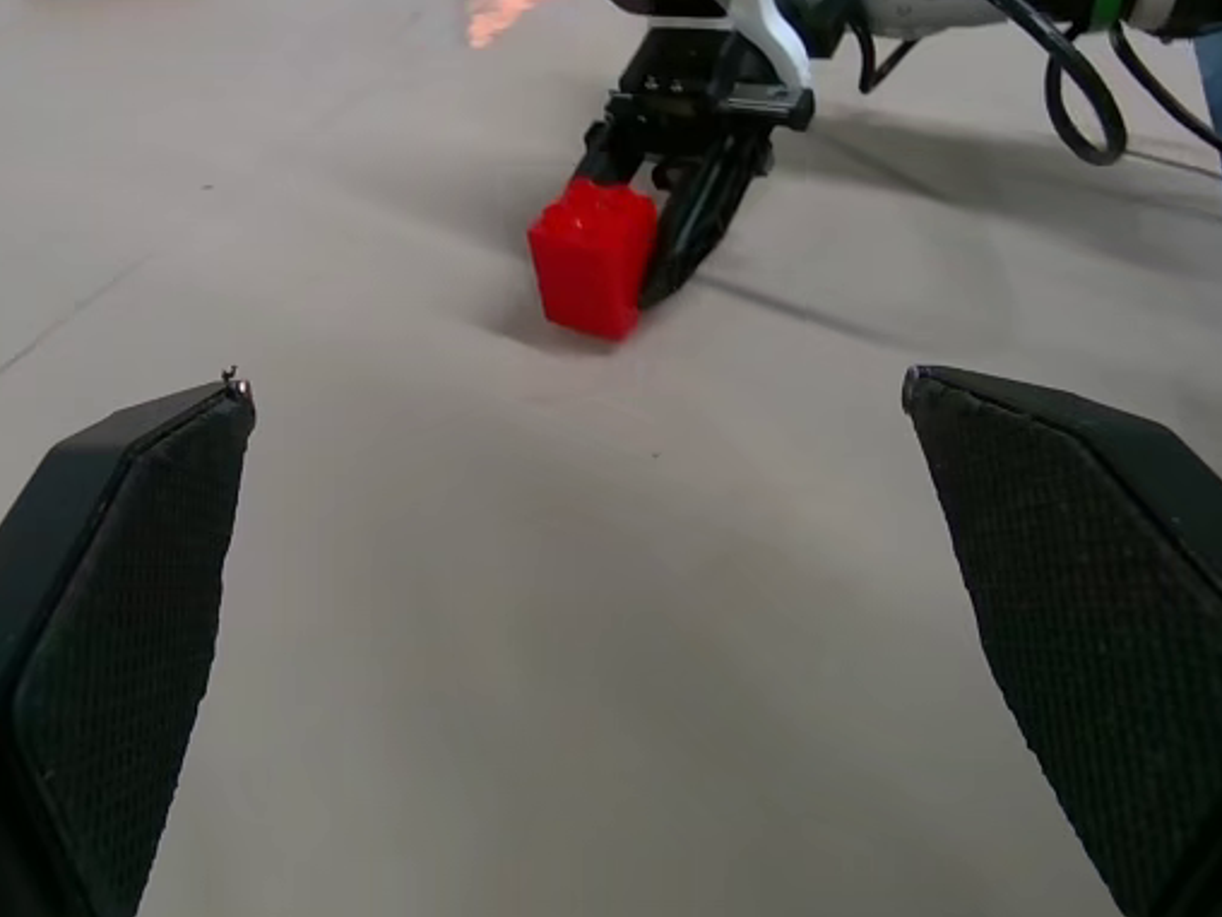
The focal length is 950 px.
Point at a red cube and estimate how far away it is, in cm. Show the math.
Position in the image: (590, 258)
Opposite edges: (570, 330), (605, 185)
Apparent size = sqrt((605 - 570)^2 + (330 - 185)^2) = 149 px
Real size ≈ 4.9 cm
Distance = focal length * real size / apparent size = 950 * 4.9 / 149 = 31.2 cm
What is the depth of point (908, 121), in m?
0.423
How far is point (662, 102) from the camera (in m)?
0.344
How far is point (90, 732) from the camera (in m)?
0.064
